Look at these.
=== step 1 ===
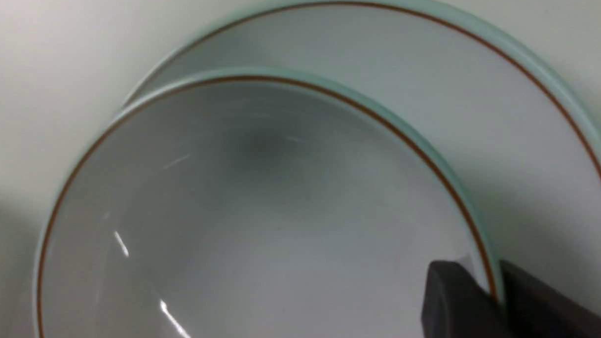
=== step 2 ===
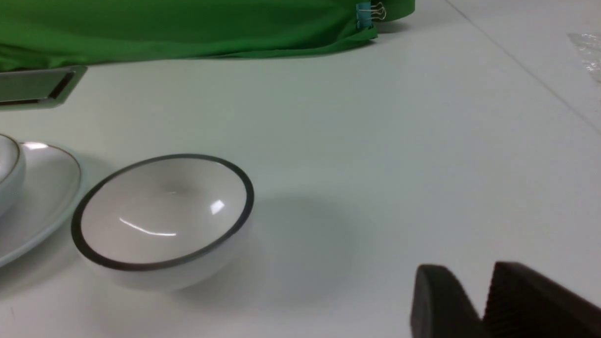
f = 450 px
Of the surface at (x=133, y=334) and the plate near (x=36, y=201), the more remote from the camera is the plate near (x=36, y=201).
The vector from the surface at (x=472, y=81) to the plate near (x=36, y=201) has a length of 0.473m.
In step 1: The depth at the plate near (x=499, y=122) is 0.139m.
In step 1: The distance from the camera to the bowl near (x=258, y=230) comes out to 0.148m.
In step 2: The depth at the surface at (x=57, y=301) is 0.298m.
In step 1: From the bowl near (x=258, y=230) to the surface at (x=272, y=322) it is 0.031m.
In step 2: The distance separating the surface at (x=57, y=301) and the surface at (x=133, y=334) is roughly 0.064m.
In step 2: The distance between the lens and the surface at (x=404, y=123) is 0.465m.
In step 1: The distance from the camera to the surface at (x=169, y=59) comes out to 0.172m.
